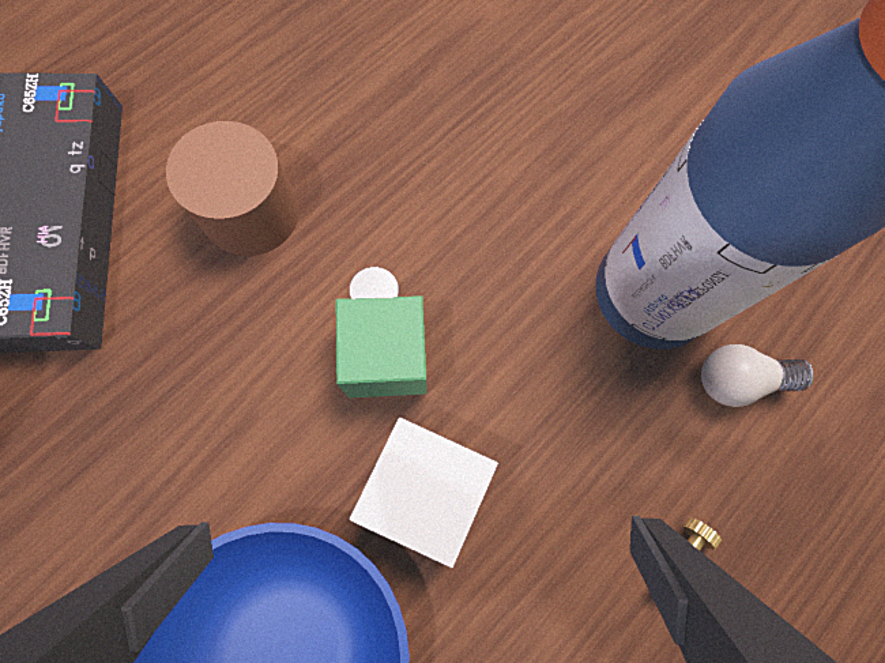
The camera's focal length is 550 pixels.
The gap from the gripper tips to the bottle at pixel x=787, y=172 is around 4.7 inches.
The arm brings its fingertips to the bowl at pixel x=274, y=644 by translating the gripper 2.5 inches left, 3.7 inches down and 3.2 inches forward.
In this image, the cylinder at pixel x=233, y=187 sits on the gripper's left.
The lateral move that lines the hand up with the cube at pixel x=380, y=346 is 1.0 inches left.
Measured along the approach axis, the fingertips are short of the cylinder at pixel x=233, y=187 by 5.1 inches.
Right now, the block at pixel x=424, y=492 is 3.3 inches from the gripper tips.
